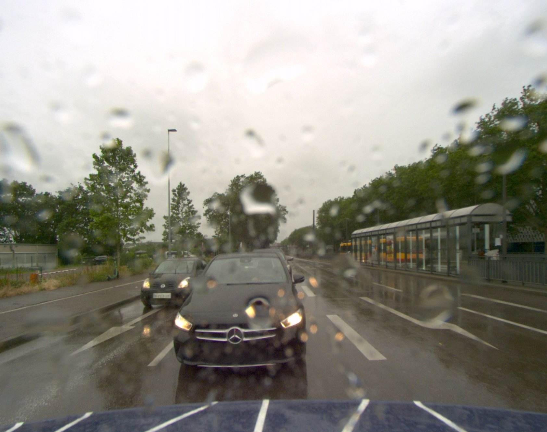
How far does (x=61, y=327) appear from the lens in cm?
626

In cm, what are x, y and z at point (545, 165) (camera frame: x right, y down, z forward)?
(2556, -457, 2923)

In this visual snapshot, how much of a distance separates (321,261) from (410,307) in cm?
3276

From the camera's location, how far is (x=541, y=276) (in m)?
9.03

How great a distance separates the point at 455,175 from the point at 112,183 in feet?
118

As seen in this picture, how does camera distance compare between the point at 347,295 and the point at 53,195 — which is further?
the point at 53,195

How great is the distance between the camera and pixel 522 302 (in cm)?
807

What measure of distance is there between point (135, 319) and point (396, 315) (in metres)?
6.60

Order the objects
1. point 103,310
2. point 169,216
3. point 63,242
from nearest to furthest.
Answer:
point 103,310 → point 169,216 → point 63,242

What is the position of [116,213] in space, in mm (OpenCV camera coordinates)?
(-9850, -135, 18427)

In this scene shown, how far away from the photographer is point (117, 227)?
18917 mm

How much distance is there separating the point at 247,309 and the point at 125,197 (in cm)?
1846

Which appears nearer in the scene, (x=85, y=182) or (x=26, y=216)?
(x=85, y=182)

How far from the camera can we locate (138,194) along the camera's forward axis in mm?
19811

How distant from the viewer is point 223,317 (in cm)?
356

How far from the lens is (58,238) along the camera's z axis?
59.9 m

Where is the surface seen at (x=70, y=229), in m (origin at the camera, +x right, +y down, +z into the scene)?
(-36.52, 2.51, 52.27)

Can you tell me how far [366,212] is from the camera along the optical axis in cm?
6805

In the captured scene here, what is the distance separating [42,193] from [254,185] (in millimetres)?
46386

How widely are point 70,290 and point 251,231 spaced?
188 feet

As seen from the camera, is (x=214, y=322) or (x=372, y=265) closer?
(x=214, y=322)

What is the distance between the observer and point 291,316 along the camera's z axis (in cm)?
376

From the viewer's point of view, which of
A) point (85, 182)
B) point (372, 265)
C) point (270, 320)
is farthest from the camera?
point (372, 265)
